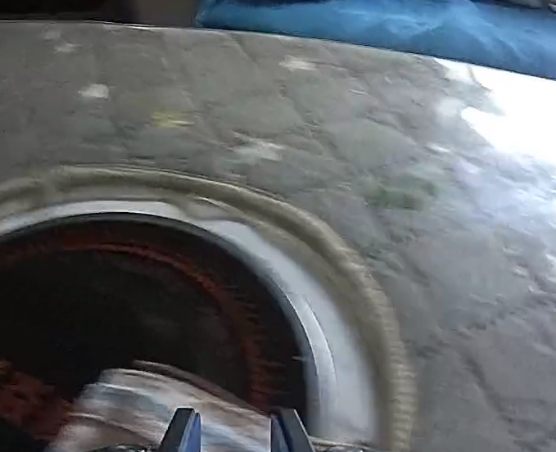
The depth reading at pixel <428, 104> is 37.1 centimetres.
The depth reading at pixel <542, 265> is 25.7 centimetres.
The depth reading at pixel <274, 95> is 39.2 centimetres.
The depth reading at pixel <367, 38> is 122.7 centimetres.
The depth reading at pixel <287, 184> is 31.7 centimetres.
